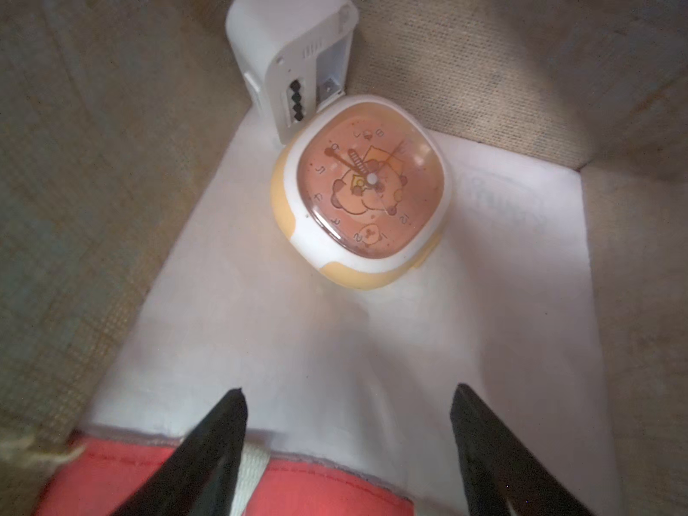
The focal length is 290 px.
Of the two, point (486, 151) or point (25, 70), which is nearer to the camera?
point (25, 70)

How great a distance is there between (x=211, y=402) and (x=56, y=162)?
11.9cm

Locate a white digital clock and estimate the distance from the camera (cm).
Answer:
(293, 58), 13.1 cm

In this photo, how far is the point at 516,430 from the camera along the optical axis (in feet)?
0.559

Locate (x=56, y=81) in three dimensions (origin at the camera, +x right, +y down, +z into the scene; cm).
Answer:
(-8.9, -5.1, 8.6)

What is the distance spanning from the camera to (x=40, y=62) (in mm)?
80

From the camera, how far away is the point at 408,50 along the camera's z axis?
0.165m

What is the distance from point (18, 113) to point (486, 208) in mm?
216

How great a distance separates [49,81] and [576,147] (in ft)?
0.860

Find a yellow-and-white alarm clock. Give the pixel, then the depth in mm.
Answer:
(370,196), 152 mm

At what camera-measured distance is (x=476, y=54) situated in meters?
0.160

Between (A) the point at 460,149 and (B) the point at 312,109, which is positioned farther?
(A) the point at 460,149

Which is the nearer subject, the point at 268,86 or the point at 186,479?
the point at 186,479

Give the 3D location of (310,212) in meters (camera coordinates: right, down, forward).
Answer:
(-0.017, -0.021, 0.143)

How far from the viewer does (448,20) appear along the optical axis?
0.148 m

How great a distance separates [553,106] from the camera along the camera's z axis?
6.78 inches

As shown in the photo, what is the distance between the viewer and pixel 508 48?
0.153 m

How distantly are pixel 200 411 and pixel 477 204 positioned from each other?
0.653 ft

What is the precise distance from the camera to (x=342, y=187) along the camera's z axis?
0.151 metres
